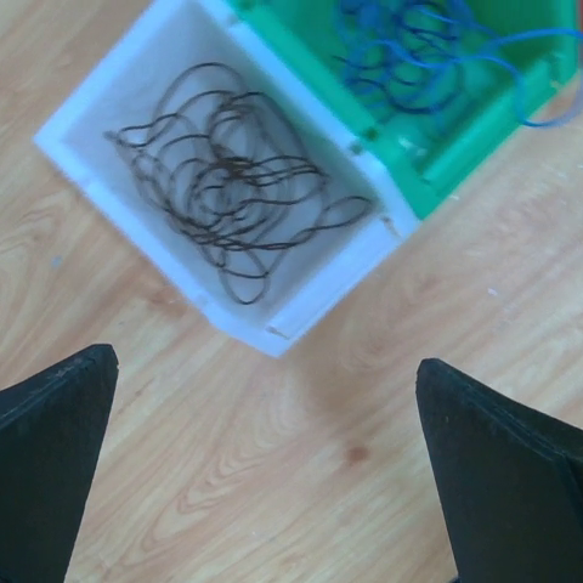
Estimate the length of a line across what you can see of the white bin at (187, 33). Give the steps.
Real span ≈ 18.5 cm
Edge pixels: (109, 52), (344, 294)
Span in the image = √((344 - 109)² + (294 - 52)²) = 337 px
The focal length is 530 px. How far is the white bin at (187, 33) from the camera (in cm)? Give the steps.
Depth = focal length × real span / span in the image = 530 × 18.5 / 337 = 29.1 cm
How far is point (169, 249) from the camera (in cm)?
27.9
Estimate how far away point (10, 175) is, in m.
0.36
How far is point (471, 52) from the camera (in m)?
0.32
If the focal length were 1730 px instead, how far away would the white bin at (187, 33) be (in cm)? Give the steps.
Depth = focal length × real span / span in the image = 1730 × 18.5 / 337 = 95.0 cm
